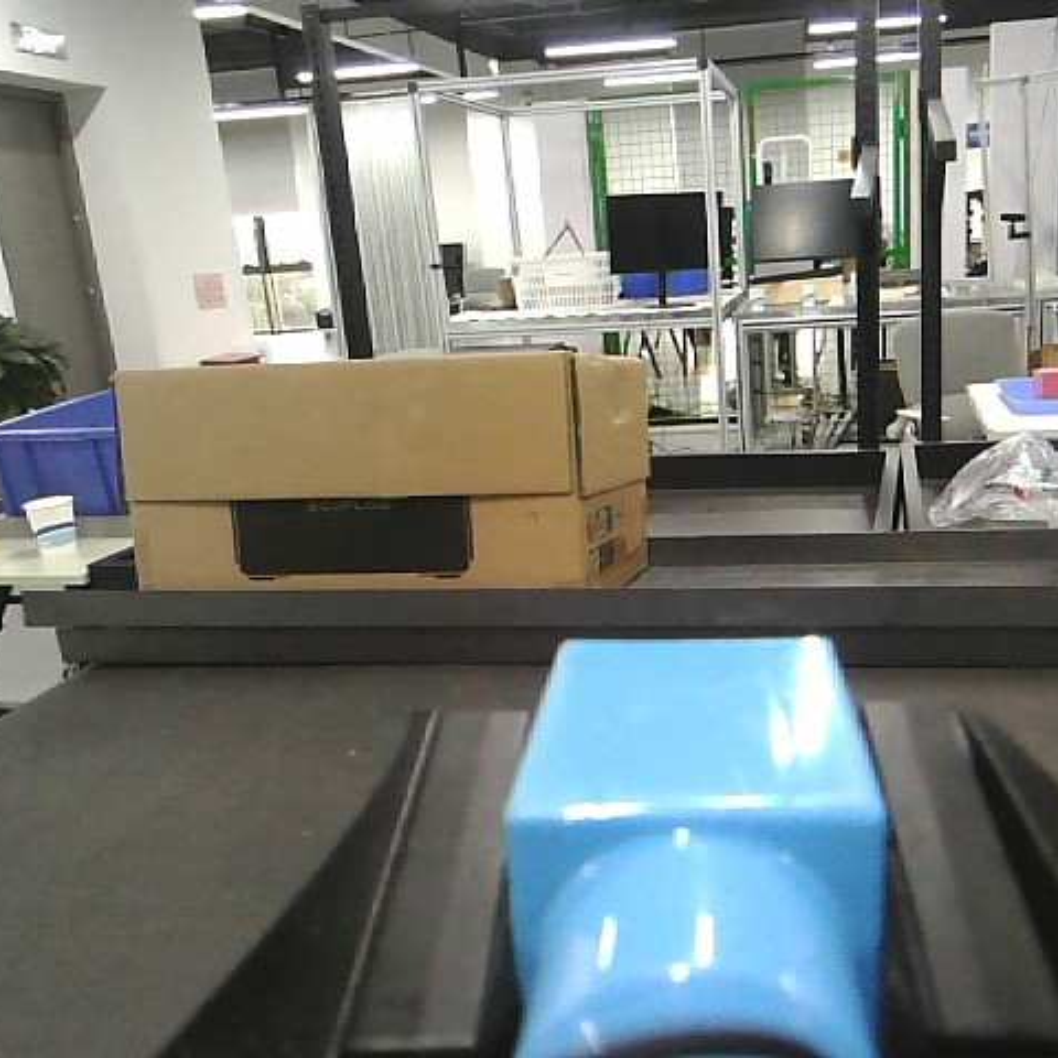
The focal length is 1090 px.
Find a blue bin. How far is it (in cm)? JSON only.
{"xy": [60, 450], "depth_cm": 166.9}
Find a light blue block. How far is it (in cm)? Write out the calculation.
Location: (697, 810)
Endpoints: (510, 847), (884, 847)
Size in pixels = 884 − 510 = 374 px
Physical size ≈ 2.9 cm
Distance from the camera = focal length × physical size / size in pixels = 1090 × 2.9 / 374 = 8.5 cm
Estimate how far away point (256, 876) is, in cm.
70.5
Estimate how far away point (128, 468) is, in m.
1.042
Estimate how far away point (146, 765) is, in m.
0.869
